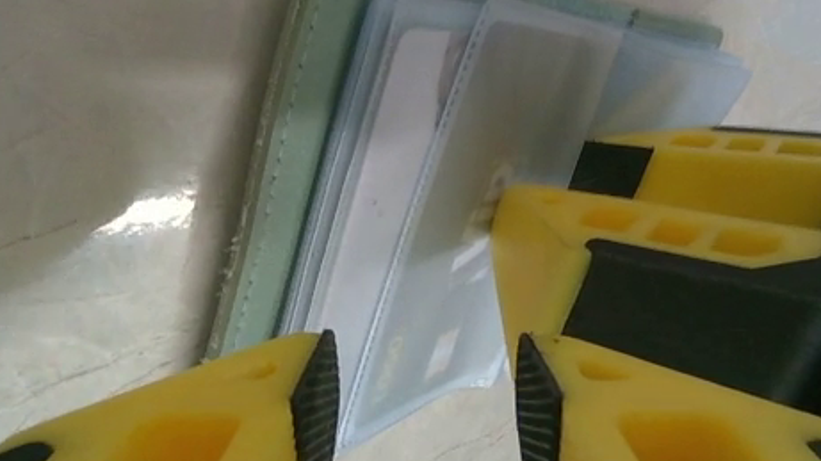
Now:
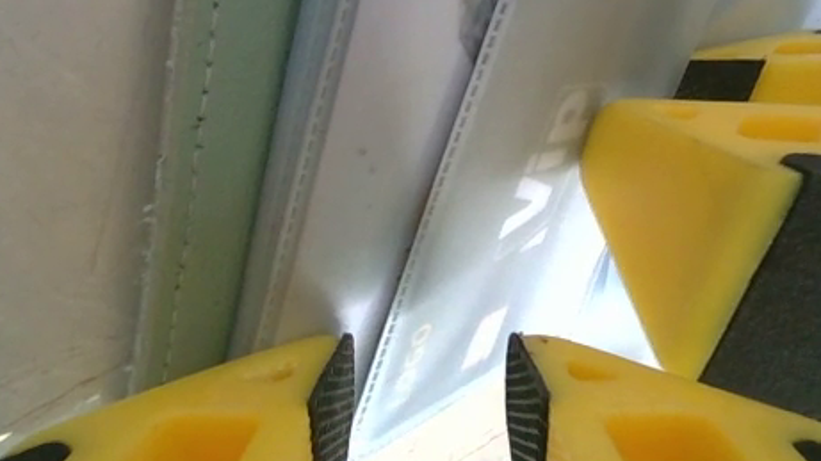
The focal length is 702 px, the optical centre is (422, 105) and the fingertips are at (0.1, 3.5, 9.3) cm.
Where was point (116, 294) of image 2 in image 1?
[194, 297]
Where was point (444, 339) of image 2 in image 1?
[412, 349]
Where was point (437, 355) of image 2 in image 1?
[408, 363]
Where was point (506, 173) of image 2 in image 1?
[454, 223]
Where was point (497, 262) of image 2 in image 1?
[451, 290]
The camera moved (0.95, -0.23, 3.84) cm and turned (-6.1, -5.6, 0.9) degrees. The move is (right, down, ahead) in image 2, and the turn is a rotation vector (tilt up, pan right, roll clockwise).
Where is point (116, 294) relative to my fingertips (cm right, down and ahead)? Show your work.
In image 1: (194, 297)
Lens distortion: small
Without the rotation = (194, 297) rotated by (6.1, 5.6, -0.9) degrees = (274, 218)
Disparity in x = 274 - 116 = 158 px
Pixels from centre = 274 - 422 = -148 px
Depth = (focal length × move right - pixels from centre × move ahead) / disparity = (702 × 0.95 - (-148) × 3.84) / 158 = (666.9 - (-568.32)) / 158 = 1235.22 / 158 = 7.8 cm
Right of the camera = (x - centre x) × depth / focal length = (116 - 422) × 7.8 / 702 = -3.4 cm
Down from the camera = (y - centre y) × depth / focal length = (294 - 105) × 7.8 / 702 = 2.1 cm
Offset = (right, down, depth) - fingertips = (-3.4, 2.1, 7.8) - (0.1, 3.5, 9.3) = (-3.5, -1.4, -1.5) cm
Between the fingers? no
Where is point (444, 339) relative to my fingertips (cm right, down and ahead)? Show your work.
In image 1: (412, 349)
Lens distortion: small
Without the rotation = (412, 349) rotated by (6.1, 5.6, -0.9) degrees = (483, 268)
Disparity in y = 268 - 339 = -71 px
Pixels from centre = 268 - 105 = 163 px
Depth = (focal length × move down - pixels from centre × move ahead) / disparity = (702 × (-0.23) - 163 × 3.84) / (-71) = (-161.46 - 625.92) / (-71) = -787.38 / (-71) = 11.1 cm
Right of the camera = (x - centre x) × depth / focal length = (444 - 422) × 11.1 / 702 = 0.3 cm
Down from the camera = (y - centre y) × depth / focal length = (339 - 105) × 11.1 / 702 = 3.7 cm
Offset = (right, down, depth) - fingertips = (0.3, 3.7, 11.1) - (0.1, 3.5, 9.3) = (0.2, 0.2, 1.8) cm
Between the fingers? no
